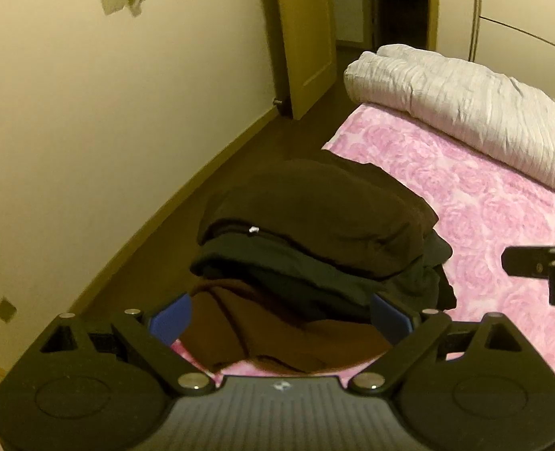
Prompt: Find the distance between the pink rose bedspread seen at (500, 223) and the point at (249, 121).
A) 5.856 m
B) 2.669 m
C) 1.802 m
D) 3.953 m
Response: C

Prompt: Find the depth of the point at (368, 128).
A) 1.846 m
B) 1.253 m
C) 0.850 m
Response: C

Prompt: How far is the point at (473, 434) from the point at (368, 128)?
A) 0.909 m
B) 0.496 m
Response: A

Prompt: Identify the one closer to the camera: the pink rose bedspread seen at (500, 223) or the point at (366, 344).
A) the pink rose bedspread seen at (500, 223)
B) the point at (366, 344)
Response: B

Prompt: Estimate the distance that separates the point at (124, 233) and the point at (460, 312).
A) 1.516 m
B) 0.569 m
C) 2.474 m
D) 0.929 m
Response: A

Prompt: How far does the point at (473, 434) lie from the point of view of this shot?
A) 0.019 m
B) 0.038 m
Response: B

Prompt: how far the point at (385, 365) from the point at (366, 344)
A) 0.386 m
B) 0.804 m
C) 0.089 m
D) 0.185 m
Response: A

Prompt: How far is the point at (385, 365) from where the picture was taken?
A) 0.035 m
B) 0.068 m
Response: B

